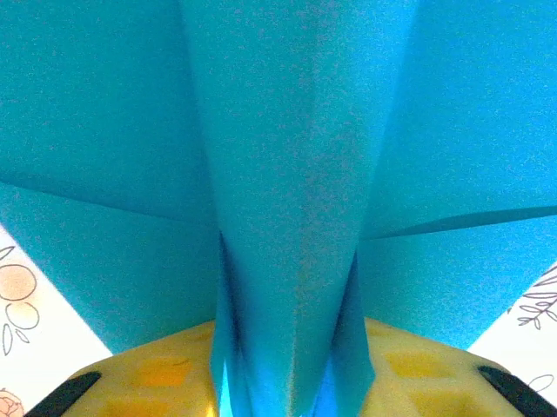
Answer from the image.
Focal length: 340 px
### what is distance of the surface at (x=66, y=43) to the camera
7.4 centimeters.

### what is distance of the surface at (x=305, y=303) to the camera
7.9 centimeters.

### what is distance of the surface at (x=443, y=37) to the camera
7.5 centimeters.

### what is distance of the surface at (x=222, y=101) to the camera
7.3 centimeters.

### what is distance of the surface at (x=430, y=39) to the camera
7.5 centimeters.

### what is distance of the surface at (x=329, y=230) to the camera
7.8 centimeters.

